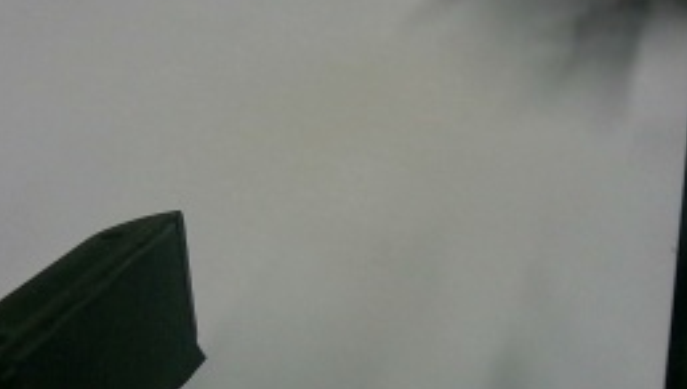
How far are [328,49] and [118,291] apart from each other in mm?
276

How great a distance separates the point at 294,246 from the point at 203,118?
95 millimetres

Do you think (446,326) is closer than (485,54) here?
Yes

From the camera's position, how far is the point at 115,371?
0.245 feet

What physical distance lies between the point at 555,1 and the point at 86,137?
29.0 centimetres

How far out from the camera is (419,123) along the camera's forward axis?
286 mm

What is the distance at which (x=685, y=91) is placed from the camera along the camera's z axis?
0.983ft

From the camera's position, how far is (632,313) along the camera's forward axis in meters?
0.20

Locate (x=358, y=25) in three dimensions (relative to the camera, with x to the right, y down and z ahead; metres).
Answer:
(0.010, -0.101, 0.353)

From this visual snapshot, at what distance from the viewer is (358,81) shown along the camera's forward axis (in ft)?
1.02

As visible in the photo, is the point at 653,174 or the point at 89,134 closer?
the point at 653,174

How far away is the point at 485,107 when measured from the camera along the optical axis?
11.59 inches

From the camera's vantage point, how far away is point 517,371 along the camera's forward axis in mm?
192

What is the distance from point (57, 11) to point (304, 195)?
21.4cm

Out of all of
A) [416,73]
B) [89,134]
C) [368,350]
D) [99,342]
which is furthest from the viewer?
[416,73]

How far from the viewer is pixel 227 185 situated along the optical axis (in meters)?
0.26

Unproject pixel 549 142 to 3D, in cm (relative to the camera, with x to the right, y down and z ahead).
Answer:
(10.1, -2.6, 27.4)

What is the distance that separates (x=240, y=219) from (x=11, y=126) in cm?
12.7

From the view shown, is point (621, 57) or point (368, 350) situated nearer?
point (368, 350)

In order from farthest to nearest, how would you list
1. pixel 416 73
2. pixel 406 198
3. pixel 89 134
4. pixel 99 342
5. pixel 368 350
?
pixel 416 73 > pixel 89 134 > pixel 406 198 > pixel 368 350 > pixel 99 342

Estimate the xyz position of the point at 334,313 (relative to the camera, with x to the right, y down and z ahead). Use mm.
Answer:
(-3, 43, 212)

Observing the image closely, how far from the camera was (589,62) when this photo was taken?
1.052ft

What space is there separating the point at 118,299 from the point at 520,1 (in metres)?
0.36
